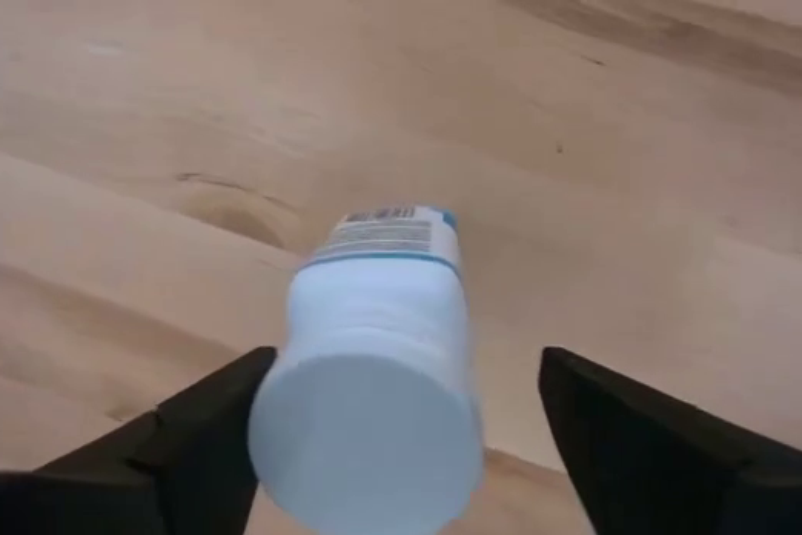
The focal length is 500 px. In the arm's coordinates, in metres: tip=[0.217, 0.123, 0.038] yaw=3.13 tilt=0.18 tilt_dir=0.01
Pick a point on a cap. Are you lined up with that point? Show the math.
Cap: pixel (272, 423)
Going straight down, the gripper lands at: (415, 367)
Error right in the picture ≈ -0.021 m
Error up in the picture ≈ 0.006 m (measured in the arm's xy plane; from this camera angle, the point appears below the landing spot)
Picture right, in the arm's axes = (cos(yaw), sin(yaw)) = (cos(3.13), sin(3.13)) = (-1.000, 0.012)
Picture up, in the arm's axes = (-sin(yaw), cos(yaw)) = (-0.012, -1.000)
Move = error right × picture right + error up × picture up = -0.021 × (-1.000, 0.012) + 0.006 × (-0.012, -1.000) = (0.021, -0.006) m
Goal = tip + move = (0.217, 0.123) + (0.021, -0.006) = (0.238, 0.117) m
Length of the move = √(0.021² + (-0.006)²) = 0.022 m
Lined up (within 0.02 m)? 0.022 ≥ 0.02, so no
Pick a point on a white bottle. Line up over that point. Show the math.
White bottle: pixel (369, 369)
Going straight down, the gripper lands at: (415, 367)
Error right in the picture ≈ -0.005 m
Error up in the picture ≈ 0.015 m
Picture right, in the arm's axes = (cos(yaw), sin(yaw)) = (cos(3.13), sin(3.13)) = (-1.000, 0.012)
Picture up, in the arm's axes = (-sin(yaw), cos(yaw)) = (-0.012, -1.000)
Move = error right × picture right + error up × picture up = -0.005 × (-1.000, 0.012) + 0.015 × (-0.012, -1.000) = (0.005, -0.015) m
Goal = tip + move = (0.217, 0.123) + (0.005, -0.015) = (0.222, 0.108) m
Length of the move = √(0.005² + (-0.015)²) = 0.016 m
Lined up before the move (within 0.02 m)? 0.016 < 0.02, so yes
